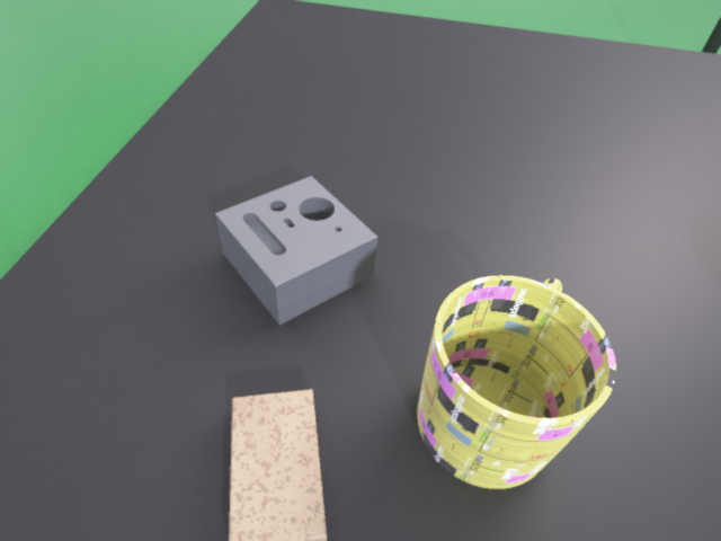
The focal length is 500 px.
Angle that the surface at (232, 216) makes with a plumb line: 90°
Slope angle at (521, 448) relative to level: 88°
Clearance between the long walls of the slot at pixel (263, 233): 0.010 meters
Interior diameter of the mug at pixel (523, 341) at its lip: 0.076 meters
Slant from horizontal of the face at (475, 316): 88°
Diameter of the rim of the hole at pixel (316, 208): 0.025 meters
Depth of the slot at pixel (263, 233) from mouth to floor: 0.005 meters
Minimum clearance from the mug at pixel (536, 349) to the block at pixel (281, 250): 0.084 meters
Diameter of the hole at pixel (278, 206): 0.012 meters
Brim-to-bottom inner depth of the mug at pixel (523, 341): 0.076 meters
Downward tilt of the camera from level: 47°
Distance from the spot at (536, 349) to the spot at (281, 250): 0.166 meters
